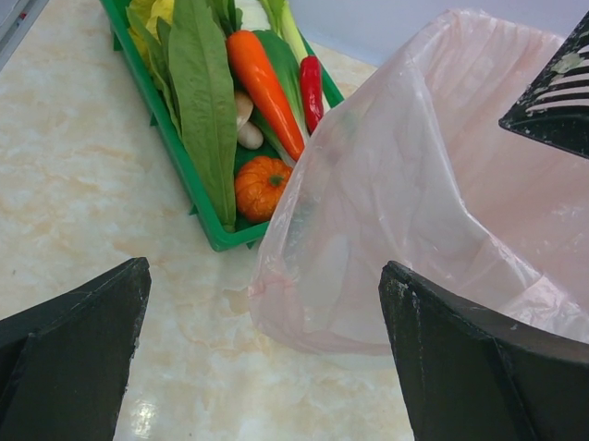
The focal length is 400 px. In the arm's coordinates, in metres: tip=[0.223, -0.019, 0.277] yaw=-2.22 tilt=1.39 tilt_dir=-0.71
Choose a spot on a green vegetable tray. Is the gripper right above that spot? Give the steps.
Green vegetable tray: pixel (223, 239)
Spot straight below the gripper: (172, 373)
Error right in the picture ≈ 0.028 m
Error up in the picture ≈ 0.113 m
Picture right, in the arm's axes = (cos(yaw), sin(yaw)) = (cos(-2.22), sin(-2.22)) = (-0.605, -0.797)
Picture up, in the arm's axes = (-sin(yaw), cos(yaw)) = (0.797, -0.605)
Move = error right * picture right + error up * picture up = 0.028 * (-0.605, -0.797) + 0.113 * (0.797, -0.605) = (0.073, -0.091) m
Goal = tip + move = (0.223, -0.019) + (0.073, -0.091) = (0.296, -0.110) m
Distance to move = sqrt(0.073^2 + (-0.091)^2) = 0.117 m
Lined up (within 0.02 m)? 0.117 >= 0.02, so no
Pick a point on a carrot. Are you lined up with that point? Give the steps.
Carrot: pixel (252, 68)
Spot straight below the gripper: (172, 373)
Error right in the picture ≈ 0.042 m
Error up in the picture ≈ 0.308 m
Picture right, in the arm's axes = (cos(yaw), sin(yaw)) = (cos(-2.22), sin(-2.22)) = (-0.605, -0.797)
Picture up, in the arm's axes = (-sin(yaw), cos(yaw)) = (0.797, -0.605)
Move = error right * picture right + error up * picture up = 0.042 * (-0.605, -0.797) + 0.308 * (0.797, -0.605) = (0.220, -0.220) m
Goal = tip + move = (0.223, -0.019) + (0.220, -0.220) = (0.443, -0.239) m
Distance to move = sqrt(0.220^2 + (-0.220)^2) = 0.311 m
Lined up (within 0.02 m)? 0.311 >= 0.02, so no
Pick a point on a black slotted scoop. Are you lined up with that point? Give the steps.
Black slotted scoop: pixel (576, 112)
Spot straight below the gripper: (172, 373)
Error right in the picture ≈ 0.150 m
Error up in the picture ≈ 0.086 m
Picture right, in the arm's axes = (cos(yaw), sin(yaw)) = (cos(-2.22), sin(-2.22)) = (-0.605, -0.797)
Picture up, in the arm's axes = (-sin(yaw), cos(yaw)) = (0.797, -0.605)
Move = error right * picture right + error up * picture up = 0.150 * (-0.605, -0.797) + 0.086 * (0.797, -0.605) = (-0.022, -0.172) m
Goal = tip + move = (0.223, -0.019) + (-0.022, -0.172) = (0.201, -0.191) m
Distance to move = sqrt((-0.022)^2 + (-0.172)^2) = 0.173 m
Lined up (within 0.02 m)? 0.173 >= 0.02, so no
